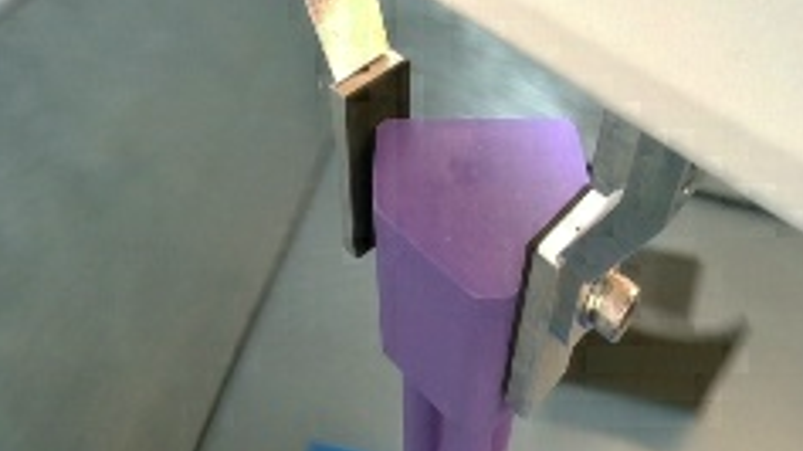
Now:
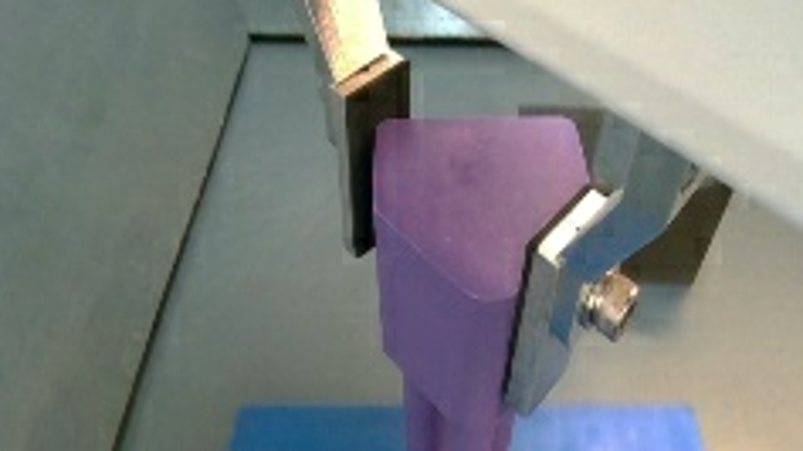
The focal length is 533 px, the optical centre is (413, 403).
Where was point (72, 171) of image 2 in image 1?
[197, 215]
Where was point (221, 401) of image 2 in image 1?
[289, 429]
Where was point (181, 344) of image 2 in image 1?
[260, 372]
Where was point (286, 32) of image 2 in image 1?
hidden
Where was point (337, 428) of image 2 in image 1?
out of view
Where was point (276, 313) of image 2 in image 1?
[342, 364]
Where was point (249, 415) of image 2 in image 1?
out of view
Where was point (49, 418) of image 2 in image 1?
[155, 413]
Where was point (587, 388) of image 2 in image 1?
out of view
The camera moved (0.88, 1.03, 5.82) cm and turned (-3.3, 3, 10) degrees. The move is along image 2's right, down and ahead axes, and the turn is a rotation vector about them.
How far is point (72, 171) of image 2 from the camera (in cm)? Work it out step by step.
In image 1: (197, 215)
Lens distortion: small, but non-square pixels can throw off triangulation
Depth by eye ≈ 32.3 cm
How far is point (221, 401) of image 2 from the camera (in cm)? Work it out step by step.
In image 1: (289, 429)
Lens distortion: small
Corrected for the turn = (289, 429) rotated by (3.3, -3, -10) degrees = (263, 422)
Shift in x = 263 − 221 = 42 px
Pixels from centre = 263 − 413 = -150 px
Depth = (focal length × move right − pixels from centre × move ahead) / shift = (533 × 0.88 − (-150) × 5.82) / 42 = (469.04 − (-873)) / 42 = 1342.04 / 42 = 32.0 cm
